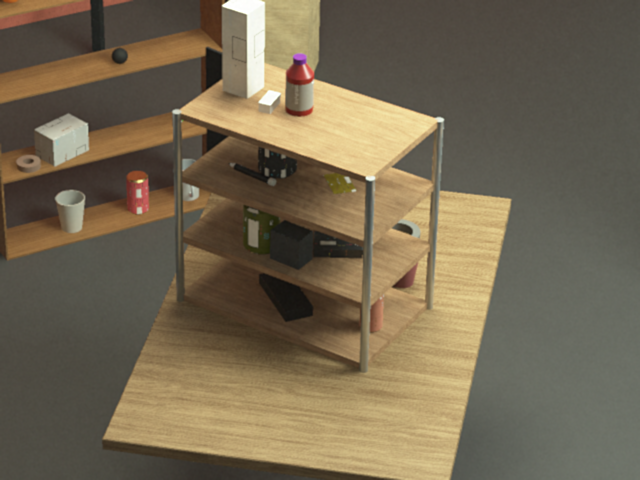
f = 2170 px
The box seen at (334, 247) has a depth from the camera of four hundred ninety-seven centimetres.
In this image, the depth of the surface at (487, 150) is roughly seven hundred six centimetres.
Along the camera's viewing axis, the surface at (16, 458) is five hundred seventy centimetres out.
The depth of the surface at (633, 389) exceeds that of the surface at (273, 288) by ninety centimetres.
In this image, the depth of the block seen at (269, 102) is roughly four hundred eighty-six centimetres.
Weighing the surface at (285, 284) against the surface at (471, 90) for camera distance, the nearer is the surface at (285, 284).
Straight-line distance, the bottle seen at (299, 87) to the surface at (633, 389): one hundred sixty-eight centimetres.
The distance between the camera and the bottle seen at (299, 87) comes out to four hundred eighty-one centimetres.
